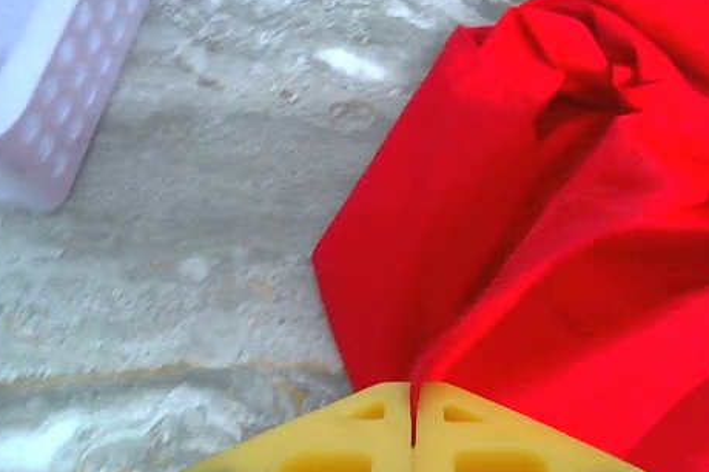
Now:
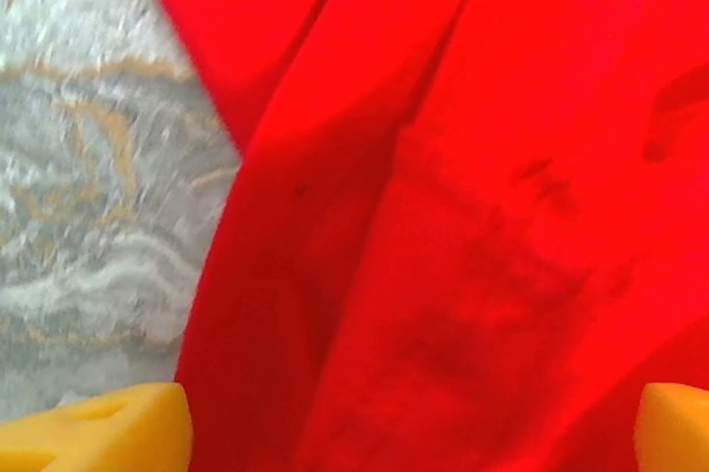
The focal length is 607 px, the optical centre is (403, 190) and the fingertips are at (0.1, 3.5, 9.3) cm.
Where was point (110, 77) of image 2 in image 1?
[298, 370]
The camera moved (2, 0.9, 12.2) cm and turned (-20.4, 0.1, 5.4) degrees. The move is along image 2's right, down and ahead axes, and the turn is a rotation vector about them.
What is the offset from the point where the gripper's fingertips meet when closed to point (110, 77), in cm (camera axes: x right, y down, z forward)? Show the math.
Same point in image 1: (298, 370)
Lens distortion: small
Corrected for the turn = (298, 370) rotated by (20.4, -0.1, -5.4) degrees = (308, 158)
Shift in x = 308 - 110 = 198 px
Pixels from centre = 308 - 403 = -95 px
Depth = (focal length × move right - pixels from centre × move ahead) / shift = (607 × 2 - (-95) × 12.2) / 198 = (1214 - (-1159)) / 198 = 2373 / 198 = 12.0 cm
Right of the camera = (x - centre x) × depth / focal length = (110 - 403) × 12.0 / 607 = -5.8 cm
Down from the camera = (y - centre y) × depth / focal length = (77 - 190) × 12.0 / 607 = -2.2 cm
Offset = (right, down, depth) - fingertips = (-5.8, -2.2, 12.0) - (0.1, 3.5, 9.3) = (-5.9, -5.7, 2.7) cm
Between the fingers? no
